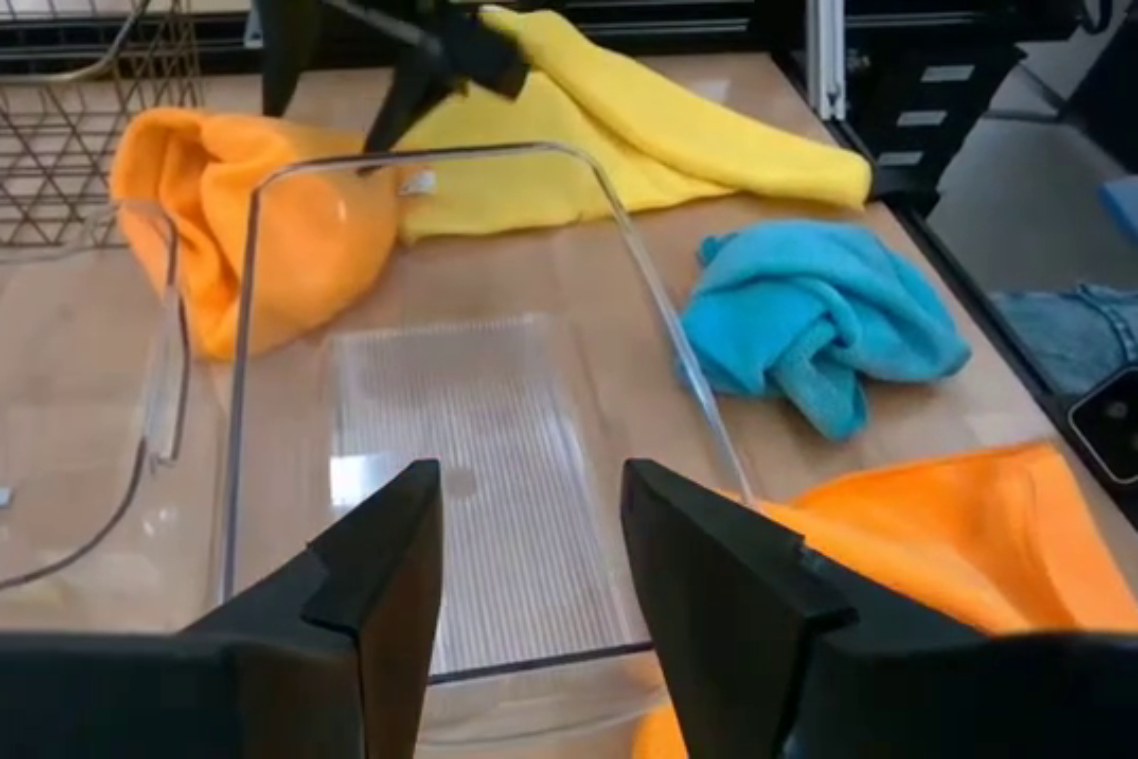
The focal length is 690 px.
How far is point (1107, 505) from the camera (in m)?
0.32
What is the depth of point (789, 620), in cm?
6.1
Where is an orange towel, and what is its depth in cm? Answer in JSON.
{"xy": [196, 157], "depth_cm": 38.5}
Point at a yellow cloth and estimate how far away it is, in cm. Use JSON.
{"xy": [681, 151], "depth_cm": 47.4}
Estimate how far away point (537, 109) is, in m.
0.49
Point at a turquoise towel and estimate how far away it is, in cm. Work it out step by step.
Pixel: (816, 312)
Edge pixels: (755, 227), (866, 408)
Apparent size = sqrt((866 - 755)^2 + (408 - 227)^2) = 212 px
Real size: about 11.3 cm
Distance = focal length * real size / apparent size = 690 * 11.3 / 212 = 36.8 cm
